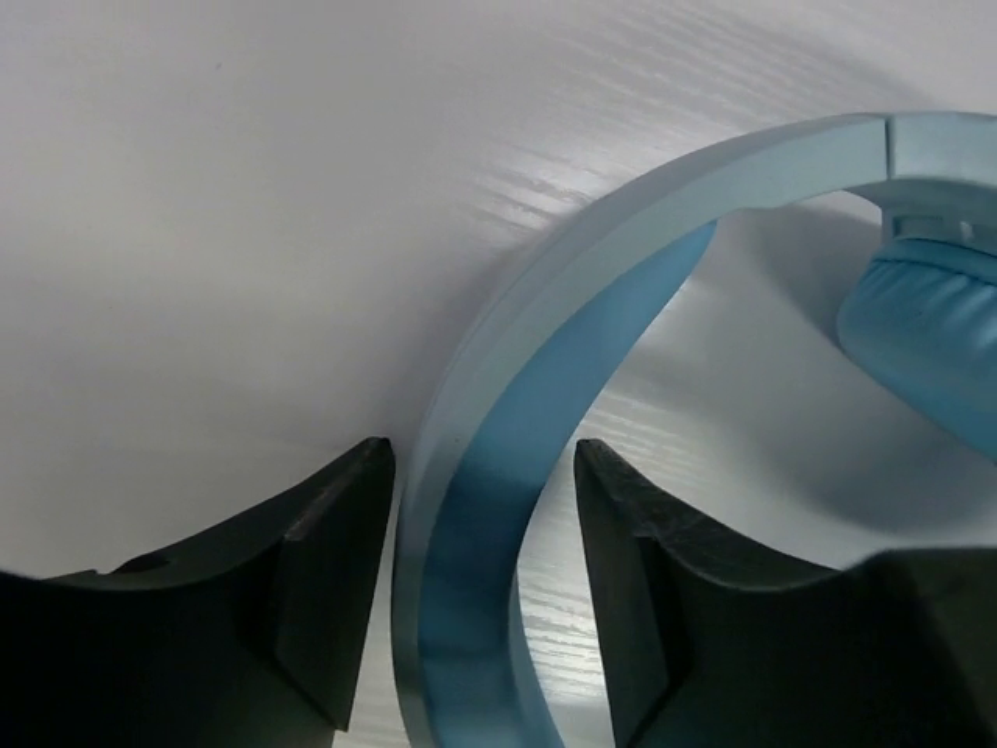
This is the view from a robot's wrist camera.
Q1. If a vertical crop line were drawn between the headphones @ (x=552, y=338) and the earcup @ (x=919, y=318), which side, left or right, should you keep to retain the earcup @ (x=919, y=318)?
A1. Right

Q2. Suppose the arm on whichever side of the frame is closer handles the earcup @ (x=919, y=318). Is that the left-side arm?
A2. No

